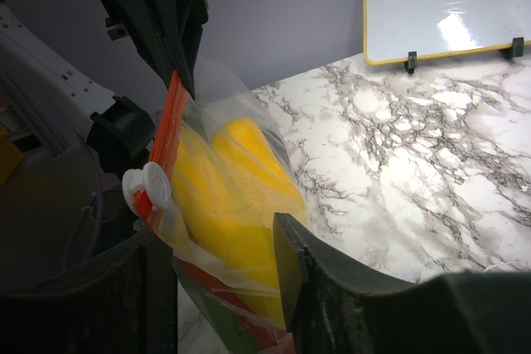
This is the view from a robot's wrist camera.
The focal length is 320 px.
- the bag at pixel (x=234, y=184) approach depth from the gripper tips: 1.1 inches
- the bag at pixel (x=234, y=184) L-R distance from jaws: right: 0.2 inches
